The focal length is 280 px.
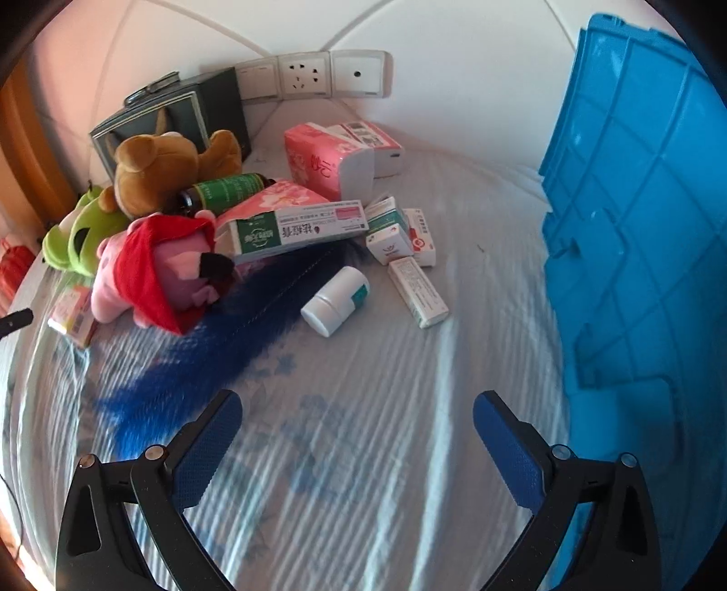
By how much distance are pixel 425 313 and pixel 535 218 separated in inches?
9.96

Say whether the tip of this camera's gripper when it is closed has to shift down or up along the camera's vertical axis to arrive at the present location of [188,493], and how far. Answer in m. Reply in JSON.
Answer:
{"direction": "down", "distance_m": 0.019}

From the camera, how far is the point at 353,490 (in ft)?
0.568

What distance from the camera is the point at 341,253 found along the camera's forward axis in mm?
278

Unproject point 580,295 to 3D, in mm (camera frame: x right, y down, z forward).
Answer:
(169, -11, 165)

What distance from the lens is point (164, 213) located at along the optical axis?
0.762 feet

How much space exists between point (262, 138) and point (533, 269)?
474 mm

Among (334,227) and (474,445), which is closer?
(474,445)

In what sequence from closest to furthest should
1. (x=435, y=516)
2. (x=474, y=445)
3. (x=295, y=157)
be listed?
1. (x=435, y=516)
2. (x=474, y=445)
3. (x=295, y=157)

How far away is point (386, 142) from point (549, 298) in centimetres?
28.6

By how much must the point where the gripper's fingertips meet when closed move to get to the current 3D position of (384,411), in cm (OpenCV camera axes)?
(1.8, 4.1, 7.6)

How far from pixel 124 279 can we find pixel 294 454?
209mm

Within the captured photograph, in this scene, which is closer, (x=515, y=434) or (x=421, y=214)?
(x=515, y=434)

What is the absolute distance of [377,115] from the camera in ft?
1.219

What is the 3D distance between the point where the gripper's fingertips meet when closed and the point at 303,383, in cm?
10.1

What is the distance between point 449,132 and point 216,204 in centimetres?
37.2

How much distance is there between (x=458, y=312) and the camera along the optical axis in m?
0.250

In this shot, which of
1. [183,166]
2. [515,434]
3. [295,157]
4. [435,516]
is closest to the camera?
[515,434]

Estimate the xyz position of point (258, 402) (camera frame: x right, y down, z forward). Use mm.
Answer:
(-81, 74, 207)

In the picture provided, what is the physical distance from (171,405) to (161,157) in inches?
9.04

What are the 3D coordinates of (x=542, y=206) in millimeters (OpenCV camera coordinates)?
(282, -159, 341)

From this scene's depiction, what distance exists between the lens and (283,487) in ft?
0.568

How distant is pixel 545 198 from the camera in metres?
0.348

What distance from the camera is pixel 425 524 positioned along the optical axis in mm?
157

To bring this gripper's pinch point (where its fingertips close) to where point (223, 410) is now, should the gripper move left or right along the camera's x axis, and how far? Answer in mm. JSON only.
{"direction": "left", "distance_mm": 52}

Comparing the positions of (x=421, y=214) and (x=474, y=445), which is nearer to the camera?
(x=474, y=445)

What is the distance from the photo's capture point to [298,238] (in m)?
0.223
